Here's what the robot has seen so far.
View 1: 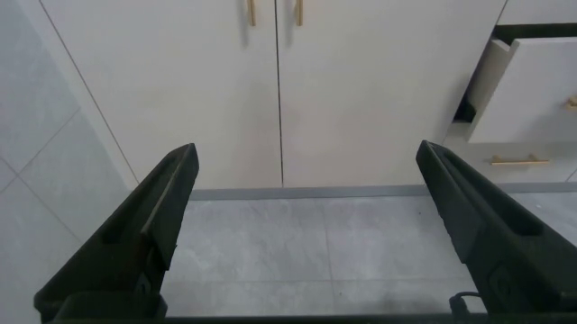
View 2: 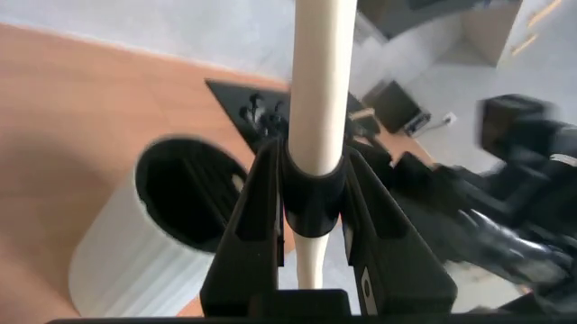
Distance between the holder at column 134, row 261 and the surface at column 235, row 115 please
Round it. Approximately 56 cm.
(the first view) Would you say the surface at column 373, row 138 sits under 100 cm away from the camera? yes
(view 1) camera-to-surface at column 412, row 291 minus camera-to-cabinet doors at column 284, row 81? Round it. The surface at column 412, row 291 is 14 cm farther back.
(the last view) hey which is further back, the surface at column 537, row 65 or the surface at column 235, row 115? My answer is the surface at column 537, row 65.
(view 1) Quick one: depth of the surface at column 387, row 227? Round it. Roughly 90 cm from the viewpoint.
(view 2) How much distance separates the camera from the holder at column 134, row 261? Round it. About 28 cm.
